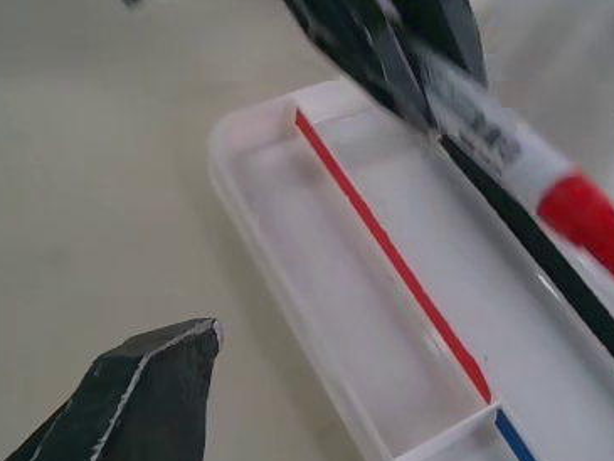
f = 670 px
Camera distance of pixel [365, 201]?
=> The estimated depth of pixel [365, 201] from the camera is 23.3 cm.
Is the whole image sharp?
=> No, the image is rather soft, and the held object looks blurry.
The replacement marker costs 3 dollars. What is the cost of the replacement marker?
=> The replacement marker costs 3 dollars.
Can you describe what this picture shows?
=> A dark gripper holds a white marker with a red end above a white divided tray that has colored strips along its dividers, all on a pale surface.
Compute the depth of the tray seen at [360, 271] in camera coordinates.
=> The range from the camera to the tray seen at [360, 271] is 22.3 cm.
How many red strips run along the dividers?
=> Just one.
